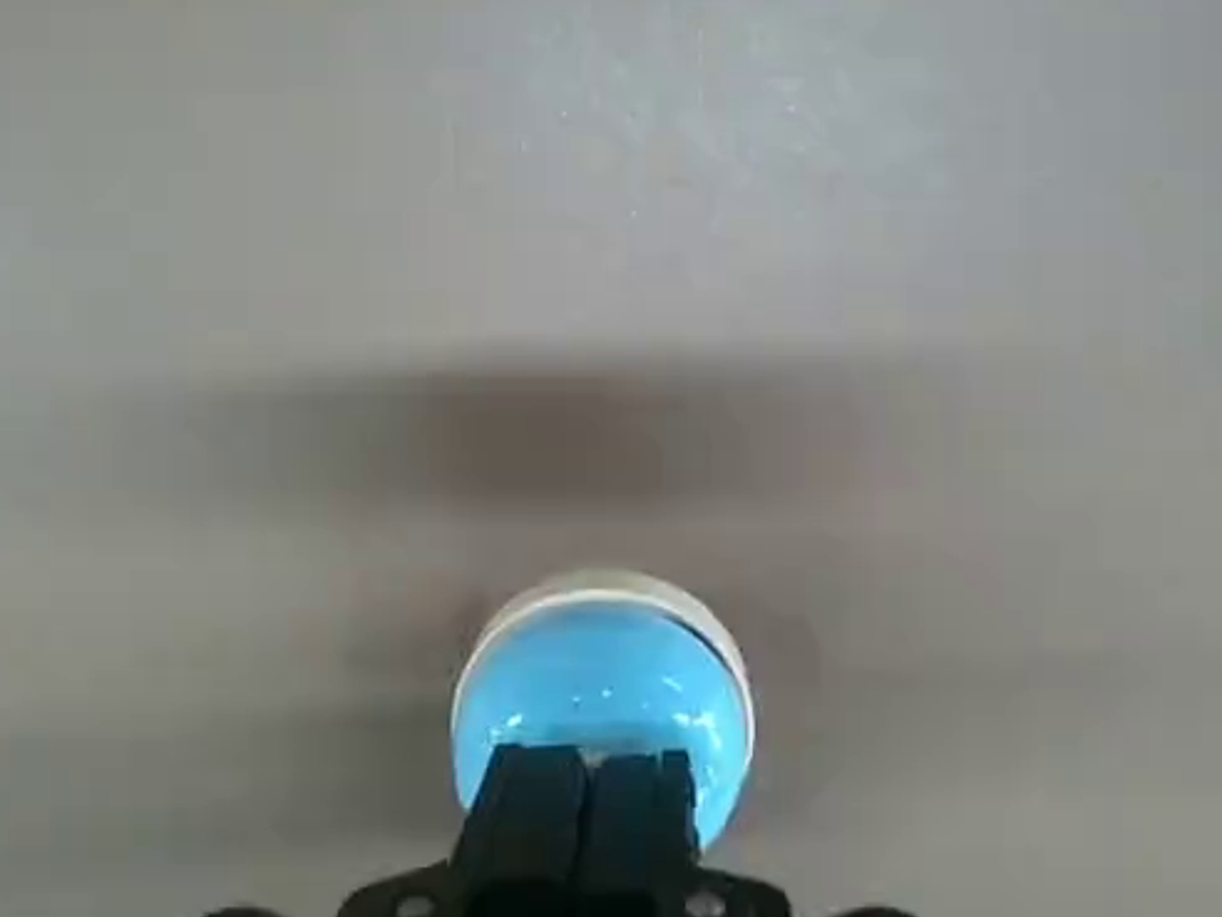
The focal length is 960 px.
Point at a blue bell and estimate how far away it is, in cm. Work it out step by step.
Pixel: (599, 694)
Edge pixels: (458, 675), (757, 726)
Apparent span = √((757 − 458)² + (726 − 675)²) = 303 px
Physical span ≈ 6.1 cm
Distance from the camera = focal length × physical span / apparent span = 960 × 6.1 / 303 = 19.3 cm
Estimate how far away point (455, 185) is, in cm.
18.3
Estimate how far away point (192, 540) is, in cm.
19.9
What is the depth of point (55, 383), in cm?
19.1
